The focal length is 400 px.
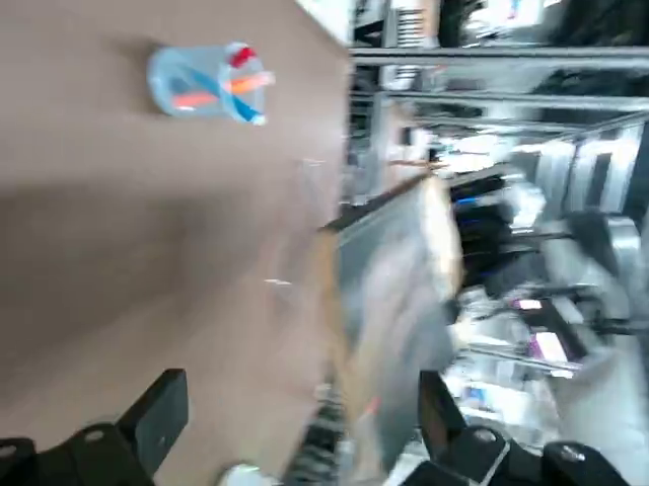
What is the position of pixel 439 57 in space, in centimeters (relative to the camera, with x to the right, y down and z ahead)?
(30.9, -52.3, 106.5)

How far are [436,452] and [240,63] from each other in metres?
0.432

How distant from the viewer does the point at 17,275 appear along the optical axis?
345mm

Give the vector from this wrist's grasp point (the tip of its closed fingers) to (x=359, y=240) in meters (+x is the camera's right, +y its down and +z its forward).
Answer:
(0.034, -0.057, 0.156)

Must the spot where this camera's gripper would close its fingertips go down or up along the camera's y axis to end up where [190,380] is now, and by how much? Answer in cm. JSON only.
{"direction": "down", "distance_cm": 15.7}

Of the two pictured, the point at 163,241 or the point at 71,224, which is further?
the point at 163,241

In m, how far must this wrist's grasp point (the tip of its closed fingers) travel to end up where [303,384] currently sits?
1.082

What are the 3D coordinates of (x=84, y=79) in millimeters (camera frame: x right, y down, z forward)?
(-235, -165, 379)

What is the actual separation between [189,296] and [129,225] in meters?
0.163

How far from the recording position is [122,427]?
0.105 metres

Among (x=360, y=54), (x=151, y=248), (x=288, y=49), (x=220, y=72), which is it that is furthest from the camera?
(x=360, y=54)

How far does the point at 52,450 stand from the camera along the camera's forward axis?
100mm

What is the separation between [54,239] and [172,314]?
21.3 centimetres

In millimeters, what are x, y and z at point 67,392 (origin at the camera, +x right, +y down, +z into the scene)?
(-272, 151, 409)

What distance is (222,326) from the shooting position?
27.14 inches

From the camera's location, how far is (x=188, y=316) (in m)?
0.592

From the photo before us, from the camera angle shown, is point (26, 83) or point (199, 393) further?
point (199, 393)

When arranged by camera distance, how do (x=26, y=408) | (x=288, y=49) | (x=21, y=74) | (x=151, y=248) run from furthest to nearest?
1. (x=288, y=49)
2. (x=151, y=248)
3. (x=26, y=408)
4. (x=21, y=74)

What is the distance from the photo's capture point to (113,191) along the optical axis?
42.9 cm

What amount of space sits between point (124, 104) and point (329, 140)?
2.342ft

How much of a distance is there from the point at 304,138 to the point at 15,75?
2.108 feet

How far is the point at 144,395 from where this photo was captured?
11.9cm

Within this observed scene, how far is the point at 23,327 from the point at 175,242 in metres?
0.213

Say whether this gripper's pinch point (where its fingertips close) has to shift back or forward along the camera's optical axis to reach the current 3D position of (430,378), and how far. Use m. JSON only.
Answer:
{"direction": "back", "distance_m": 0.022}

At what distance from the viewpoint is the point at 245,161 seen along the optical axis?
686 mm

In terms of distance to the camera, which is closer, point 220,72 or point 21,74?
point 21,74

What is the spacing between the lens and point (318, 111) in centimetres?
98.2
